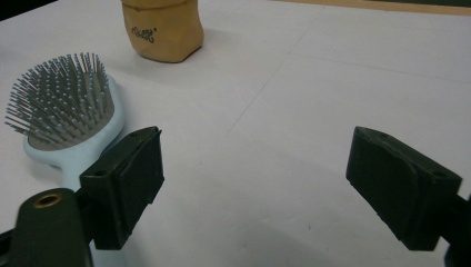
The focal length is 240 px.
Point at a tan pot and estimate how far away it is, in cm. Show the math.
Pixel: (162, 23)
Edges: (127, 31), (202, 31)
Size in pixels = 202 − 127 = 75 px
Physical size ≈ 8.0 cm
Depth = focal length × physical size / size in pixels = 240 × 8.0 / 75 = 25.6 cm
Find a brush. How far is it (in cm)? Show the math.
Pixel: (64, 108)
Edges: (29, 155), (105, 70)
Size in pixels = √((105 − 29)² + (155 − 70)²) = 114 px
Physical size ≈ 8.3 cm
Depth = focal length × physical size / size in pixels = 240 × 8.3 / 114 = 17.5 cm
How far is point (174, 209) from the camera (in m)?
0.143
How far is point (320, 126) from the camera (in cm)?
17.9
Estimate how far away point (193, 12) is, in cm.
25.0
